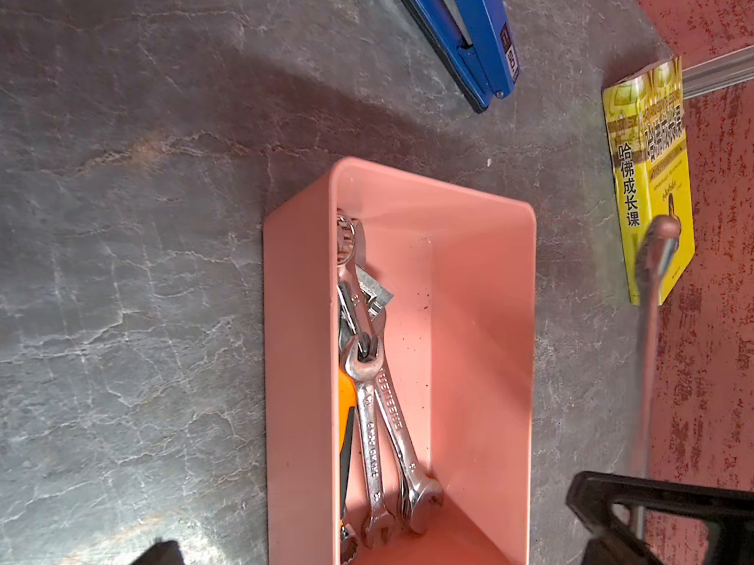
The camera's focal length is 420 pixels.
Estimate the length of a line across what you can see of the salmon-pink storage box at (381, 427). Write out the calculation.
Real span ≈ 16.9 cm
Edges: (267, 427), (530, 427)
Span in the image = 530 - 267 = 263 px
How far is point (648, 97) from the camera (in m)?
0.504
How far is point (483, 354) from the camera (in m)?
0.295
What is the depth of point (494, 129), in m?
0.375
